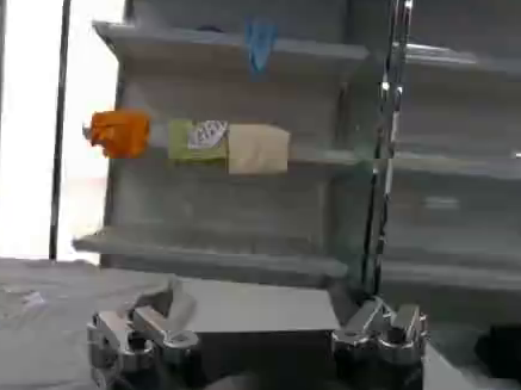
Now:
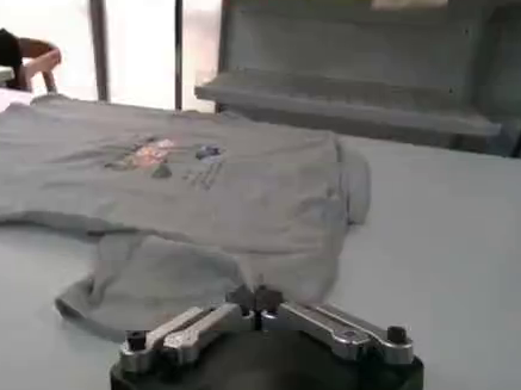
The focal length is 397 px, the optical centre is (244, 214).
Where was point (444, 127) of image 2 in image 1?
[302, 269]
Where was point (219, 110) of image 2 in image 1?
[101, 260]
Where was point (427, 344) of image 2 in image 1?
out of view
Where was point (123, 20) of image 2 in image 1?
[14, 179]
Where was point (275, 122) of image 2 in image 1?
[159, 271]
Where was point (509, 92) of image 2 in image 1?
[350, 238]
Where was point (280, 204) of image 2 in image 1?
[86, 341]
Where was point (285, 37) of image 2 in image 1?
[166, 196]
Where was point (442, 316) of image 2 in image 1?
out of view
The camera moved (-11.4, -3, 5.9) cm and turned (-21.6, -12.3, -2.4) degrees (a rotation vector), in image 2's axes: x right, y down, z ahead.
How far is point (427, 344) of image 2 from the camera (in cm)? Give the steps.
Same point in image 1: out of view, so can't triangulate
Depth ≈ 25.6 cm
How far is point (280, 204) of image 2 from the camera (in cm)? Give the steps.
Same point in image 1: (86, 341)
Lens distortion: small
Corrected for the turn = (86, 341) rotated by (21.6, 12.3, 2.4) degrees = (182, 180)
Disparity in x = 182 - 280 = -98 px
Pixels from centre = 182 - 244 = -62 px
Depth = (focal length * move right - pixels from centre * move ahead) / disparity = (397 * (-11.4) - (-62) * 5.9) / (-98) = (-4525.8 - (-365.8)) / (-98) = -4160 / (-98) = 42.4 cm
